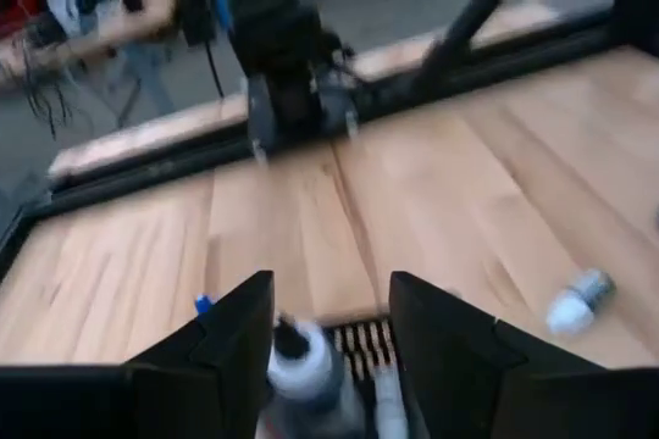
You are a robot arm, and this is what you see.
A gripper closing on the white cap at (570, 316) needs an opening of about 2.6 centimeters.
